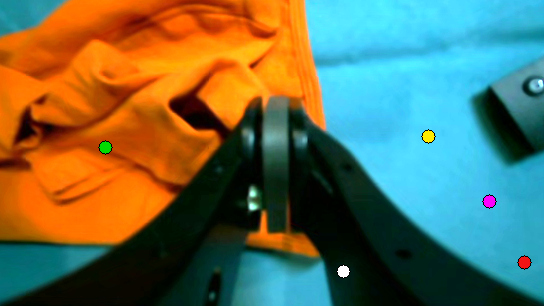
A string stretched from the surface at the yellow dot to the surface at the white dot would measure 5 inches.
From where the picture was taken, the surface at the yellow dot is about 6 inches away.
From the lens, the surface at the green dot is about 8 inches away.
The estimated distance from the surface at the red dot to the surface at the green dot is 9 inches.
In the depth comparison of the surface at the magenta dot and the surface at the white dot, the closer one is the surface at the white dot.
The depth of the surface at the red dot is 6 inches.
